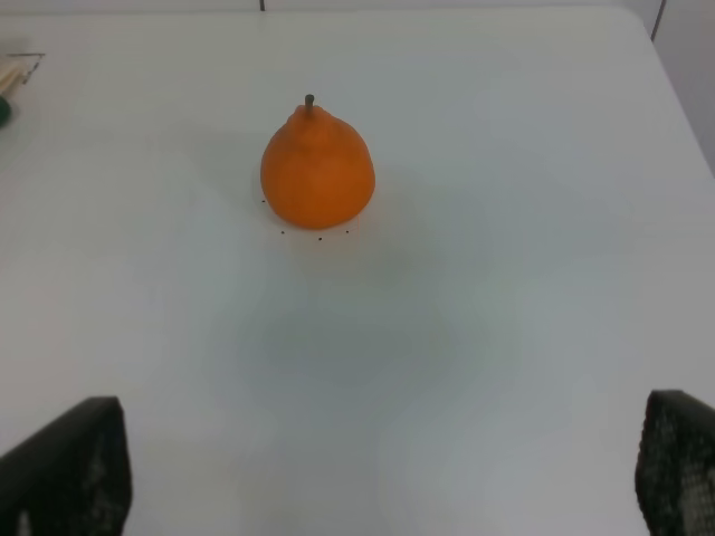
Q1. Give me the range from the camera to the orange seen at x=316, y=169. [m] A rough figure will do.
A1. 0.45 m

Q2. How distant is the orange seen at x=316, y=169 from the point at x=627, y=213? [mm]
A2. 234 mm

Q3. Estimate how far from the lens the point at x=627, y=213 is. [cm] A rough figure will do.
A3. 51 cm

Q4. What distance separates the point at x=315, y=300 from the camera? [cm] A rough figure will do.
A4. 45 cm

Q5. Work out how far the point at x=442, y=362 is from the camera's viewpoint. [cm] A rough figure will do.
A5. 42 cm

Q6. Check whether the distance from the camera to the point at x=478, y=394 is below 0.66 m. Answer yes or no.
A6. yes

